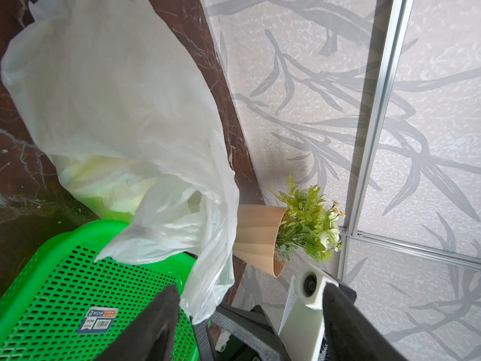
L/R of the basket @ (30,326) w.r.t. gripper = left
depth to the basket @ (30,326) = 25.3 cm
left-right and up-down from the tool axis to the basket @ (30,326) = left by 27.5 cm; down by 18.1 cm
